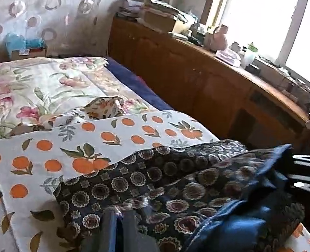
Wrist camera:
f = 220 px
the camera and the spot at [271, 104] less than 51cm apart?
no
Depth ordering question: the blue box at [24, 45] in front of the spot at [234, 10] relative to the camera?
yes
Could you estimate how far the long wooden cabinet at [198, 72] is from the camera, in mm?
About 1526mm from the camera.
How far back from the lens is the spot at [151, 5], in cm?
About 168.1cm from the camera.
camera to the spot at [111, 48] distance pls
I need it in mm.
That's 2141mm.
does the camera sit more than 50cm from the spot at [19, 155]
no
